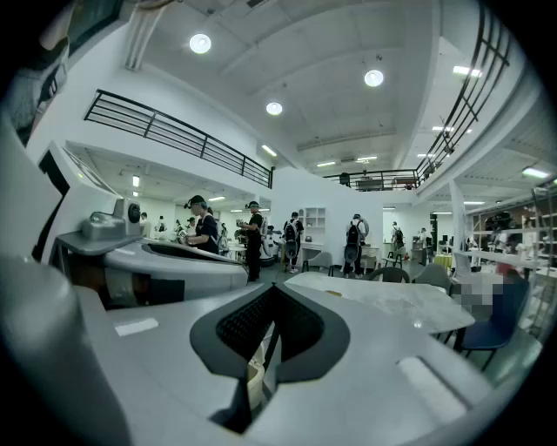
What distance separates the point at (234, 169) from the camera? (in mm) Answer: Looks like 3984 mm.
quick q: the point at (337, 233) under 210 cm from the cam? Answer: No.
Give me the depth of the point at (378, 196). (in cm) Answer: That's 321.9 cm.
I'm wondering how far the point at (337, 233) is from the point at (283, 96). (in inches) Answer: That's roughly 189.6 in.
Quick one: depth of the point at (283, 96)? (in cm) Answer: The camera is 347.6 cm from the point at (283, 96).
